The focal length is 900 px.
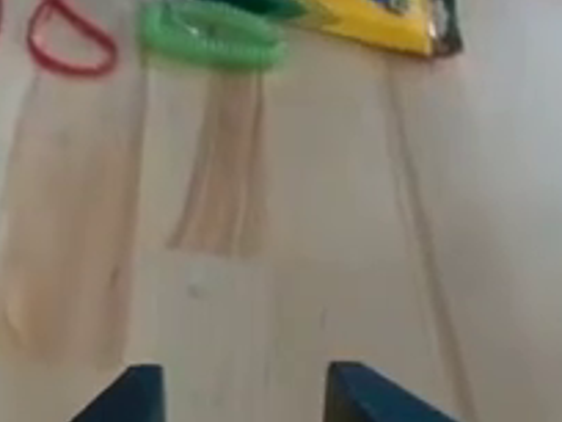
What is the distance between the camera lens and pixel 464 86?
384mm

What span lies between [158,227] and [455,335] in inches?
3.91

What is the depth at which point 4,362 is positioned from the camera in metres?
0.234

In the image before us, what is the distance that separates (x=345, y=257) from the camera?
29.7 cm

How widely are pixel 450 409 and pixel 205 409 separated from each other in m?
0.074

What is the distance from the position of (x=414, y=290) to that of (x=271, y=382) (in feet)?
0.213

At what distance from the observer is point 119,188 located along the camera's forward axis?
0.956ft

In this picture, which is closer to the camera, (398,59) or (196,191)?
(196,191)

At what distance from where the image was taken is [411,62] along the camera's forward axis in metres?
0.385

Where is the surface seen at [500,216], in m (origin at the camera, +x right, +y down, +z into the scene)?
(0.077, 0.002, 0.332)

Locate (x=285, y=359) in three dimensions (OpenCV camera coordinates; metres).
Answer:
(0.001, 0.043, 0.262)

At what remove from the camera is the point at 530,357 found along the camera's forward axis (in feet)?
0.949

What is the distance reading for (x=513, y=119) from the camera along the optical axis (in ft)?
1.232

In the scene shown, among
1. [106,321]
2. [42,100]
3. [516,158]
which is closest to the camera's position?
[106,321]

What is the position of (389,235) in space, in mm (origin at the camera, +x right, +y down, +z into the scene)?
(36, 9, 310)

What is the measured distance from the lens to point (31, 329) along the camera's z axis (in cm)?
24.5

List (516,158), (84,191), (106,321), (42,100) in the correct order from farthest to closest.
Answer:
(516,158)
(42,100)
(84,191)
(106,321)

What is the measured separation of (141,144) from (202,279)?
0.060 m

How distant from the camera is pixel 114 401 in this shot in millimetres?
90

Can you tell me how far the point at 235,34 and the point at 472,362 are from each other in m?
0.158

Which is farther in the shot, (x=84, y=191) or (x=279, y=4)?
(x=279, y=4)

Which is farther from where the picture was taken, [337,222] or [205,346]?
[337,222]

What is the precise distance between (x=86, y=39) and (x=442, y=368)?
0.585 ft
